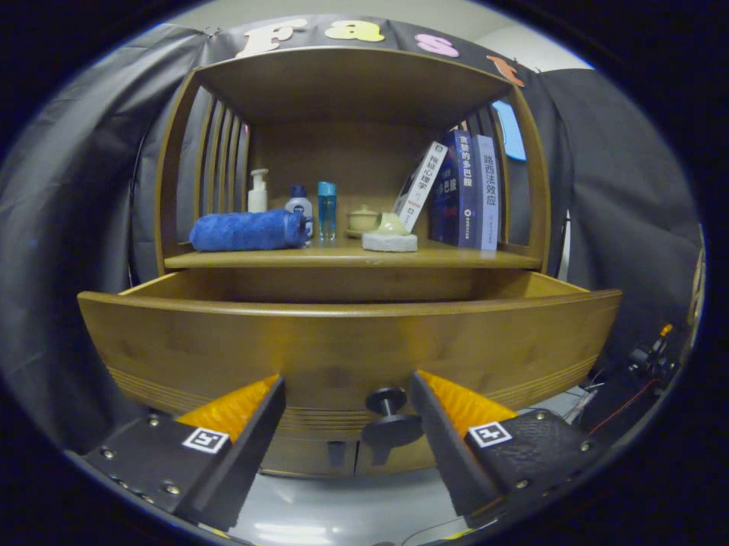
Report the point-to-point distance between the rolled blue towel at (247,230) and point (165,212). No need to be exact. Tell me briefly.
12 cm
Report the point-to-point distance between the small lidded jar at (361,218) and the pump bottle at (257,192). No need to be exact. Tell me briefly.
24 cm
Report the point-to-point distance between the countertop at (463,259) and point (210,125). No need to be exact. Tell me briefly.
48 cm
